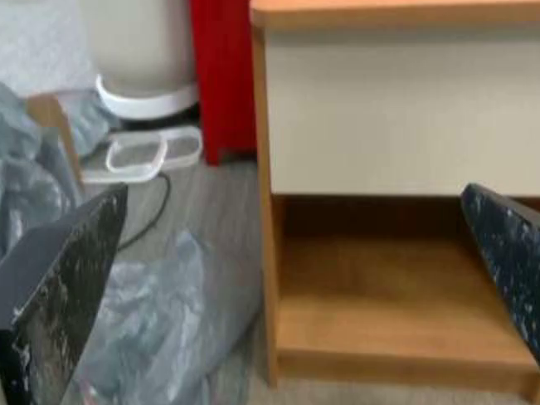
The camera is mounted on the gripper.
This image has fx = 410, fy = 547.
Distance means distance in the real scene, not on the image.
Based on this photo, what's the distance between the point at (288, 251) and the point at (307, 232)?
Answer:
5.0 cm
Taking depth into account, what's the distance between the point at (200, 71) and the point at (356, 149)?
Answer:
58.8 cm
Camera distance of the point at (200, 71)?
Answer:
92.8 cm
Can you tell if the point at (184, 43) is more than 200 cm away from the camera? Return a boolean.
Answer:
false
